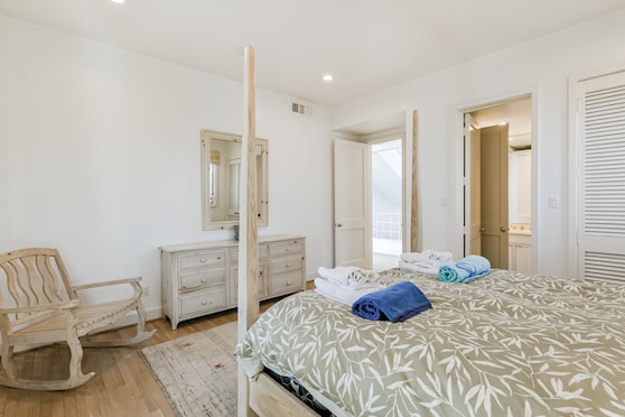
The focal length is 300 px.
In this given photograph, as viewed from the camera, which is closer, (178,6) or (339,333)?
(339,333)

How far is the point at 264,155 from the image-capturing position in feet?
12.9

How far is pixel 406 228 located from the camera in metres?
3.78

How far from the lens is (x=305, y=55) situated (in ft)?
9.63

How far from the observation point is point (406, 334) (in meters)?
1.09

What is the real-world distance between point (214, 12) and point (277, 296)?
293cm

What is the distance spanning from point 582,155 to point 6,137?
4577mm

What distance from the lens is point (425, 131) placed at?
11.2ft

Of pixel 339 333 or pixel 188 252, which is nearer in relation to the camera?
pixel 339 333

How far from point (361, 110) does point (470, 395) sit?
12.6 feet

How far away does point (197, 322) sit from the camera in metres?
3.09

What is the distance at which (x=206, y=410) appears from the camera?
1.81m

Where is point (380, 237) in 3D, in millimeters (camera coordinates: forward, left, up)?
(7279, -1643, -679)

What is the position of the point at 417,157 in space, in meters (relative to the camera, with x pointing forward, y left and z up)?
(3.49, -1.23, 0.60)

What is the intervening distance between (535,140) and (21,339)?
4.12 meters

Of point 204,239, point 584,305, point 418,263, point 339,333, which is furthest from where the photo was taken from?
point 204,239

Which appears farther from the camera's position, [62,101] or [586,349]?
[62,101]

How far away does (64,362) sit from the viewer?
7.74 feet

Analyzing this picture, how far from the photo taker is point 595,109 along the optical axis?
7.63ft

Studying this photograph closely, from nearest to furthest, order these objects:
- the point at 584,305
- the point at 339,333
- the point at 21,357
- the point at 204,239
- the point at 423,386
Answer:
the point at 423,386 → the point at 339,333 → the point at 584,305 → the point at 21,357 → the point at 204,239

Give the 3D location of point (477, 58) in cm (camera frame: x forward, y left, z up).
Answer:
(296, -166, 150)

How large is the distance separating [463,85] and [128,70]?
3327mm

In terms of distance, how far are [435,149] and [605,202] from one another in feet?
4.97
